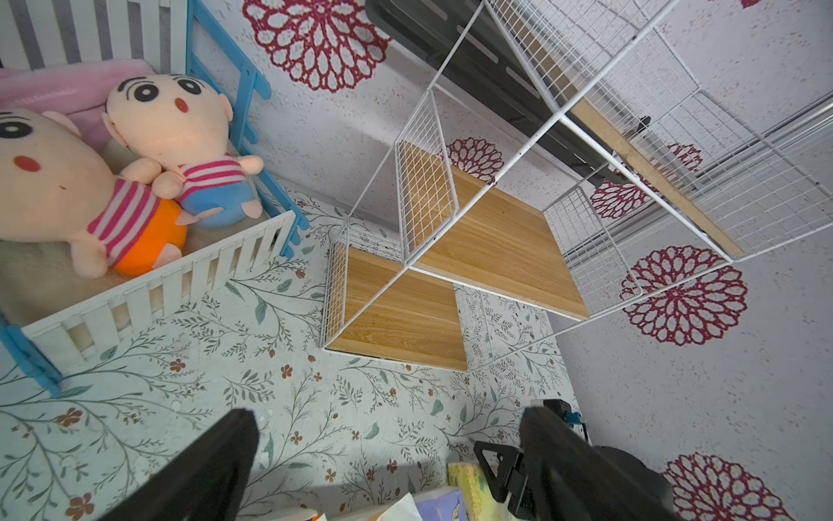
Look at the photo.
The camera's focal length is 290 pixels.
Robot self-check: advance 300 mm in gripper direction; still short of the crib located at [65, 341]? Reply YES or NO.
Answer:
NO
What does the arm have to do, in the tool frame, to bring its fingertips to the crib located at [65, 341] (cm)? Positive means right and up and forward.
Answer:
-29.3, -8.9, 13.6
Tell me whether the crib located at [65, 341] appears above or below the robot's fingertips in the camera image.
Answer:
above
